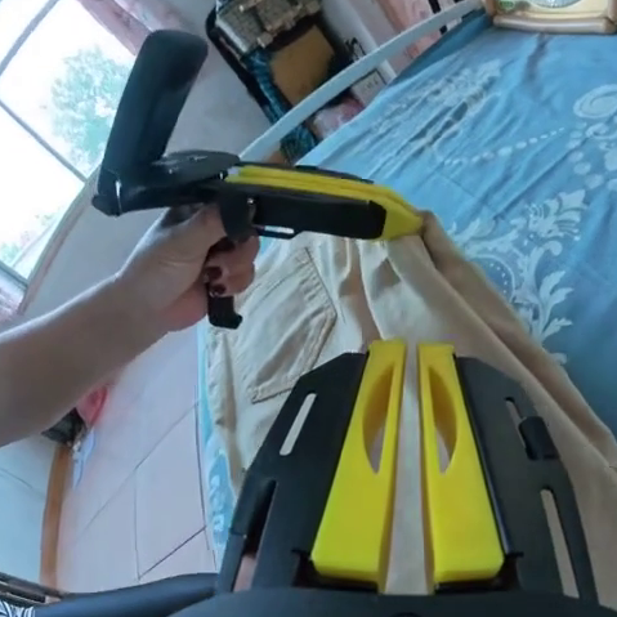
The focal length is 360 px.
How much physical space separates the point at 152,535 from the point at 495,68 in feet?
9.67

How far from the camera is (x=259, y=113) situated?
3.44 m

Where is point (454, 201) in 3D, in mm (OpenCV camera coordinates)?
(211, -166, 508)

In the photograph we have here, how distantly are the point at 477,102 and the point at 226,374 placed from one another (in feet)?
2.35

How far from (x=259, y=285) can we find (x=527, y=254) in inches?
17.34

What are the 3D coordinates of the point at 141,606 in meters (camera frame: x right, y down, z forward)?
(-0.283, 0.416, 0.411)

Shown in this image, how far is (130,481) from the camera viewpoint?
107.18 inches

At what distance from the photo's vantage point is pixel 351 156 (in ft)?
2.79

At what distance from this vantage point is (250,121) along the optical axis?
346.9cm

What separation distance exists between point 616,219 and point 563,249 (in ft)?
0.25

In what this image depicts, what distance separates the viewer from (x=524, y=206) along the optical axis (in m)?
0.41

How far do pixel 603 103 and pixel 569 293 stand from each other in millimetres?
403

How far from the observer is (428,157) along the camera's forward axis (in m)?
0.63

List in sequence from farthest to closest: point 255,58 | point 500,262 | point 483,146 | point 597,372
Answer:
point 255,58, point 483,146, point 500,262, point 597,372

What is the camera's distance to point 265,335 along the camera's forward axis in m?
0.56

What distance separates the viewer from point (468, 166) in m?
0.54

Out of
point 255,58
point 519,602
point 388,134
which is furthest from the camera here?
point 255,58

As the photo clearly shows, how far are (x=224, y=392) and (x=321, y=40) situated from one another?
290.0 centimetres

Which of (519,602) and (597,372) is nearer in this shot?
(519,602)

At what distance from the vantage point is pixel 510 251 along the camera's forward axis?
1.262 ft

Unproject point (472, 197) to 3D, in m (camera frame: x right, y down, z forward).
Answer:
(0.232, -0.170, 0.488)

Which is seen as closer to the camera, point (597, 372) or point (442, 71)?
point (597, 372)
